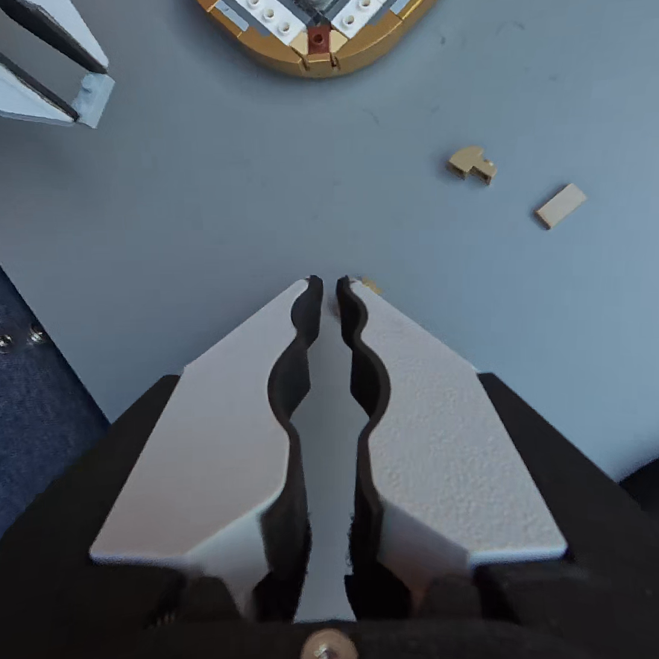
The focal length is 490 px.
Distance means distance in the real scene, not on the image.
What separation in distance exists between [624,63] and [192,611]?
0.206m

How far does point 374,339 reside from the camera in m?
0.105

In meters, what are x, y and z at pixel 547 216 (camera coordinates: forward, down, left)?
(0.166, -0.039, -0.076)

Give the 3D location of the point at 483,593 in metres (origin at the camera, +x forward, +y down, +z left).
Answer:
(0.062, 0.033, -0.020)

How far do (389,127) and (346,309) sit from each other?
0.303 ft

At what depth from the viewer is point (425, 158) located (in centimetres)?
17.8

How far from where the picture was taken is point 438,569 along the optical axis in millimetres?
67

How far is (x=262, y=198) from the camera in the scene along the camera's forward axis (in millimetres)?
188

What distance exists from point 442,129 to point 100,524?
6.53 inches

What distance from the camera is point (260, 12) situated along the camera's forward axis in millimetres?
173

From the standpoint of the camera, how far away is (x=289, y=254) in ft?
0.607

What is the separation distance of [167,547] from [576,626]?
5.1cm

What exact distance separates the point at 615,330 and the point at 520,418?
102mm

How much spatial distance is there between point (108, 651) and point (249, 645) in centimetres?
1.5

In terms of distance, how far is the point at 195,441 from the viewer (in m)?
0.082

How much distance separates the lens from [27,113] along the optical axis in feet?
0.443

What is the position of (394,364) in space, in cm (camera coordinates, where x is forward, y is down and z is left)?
(9.9, 0.7, -1.3)

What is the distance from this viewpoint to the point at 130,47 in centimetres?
20.1
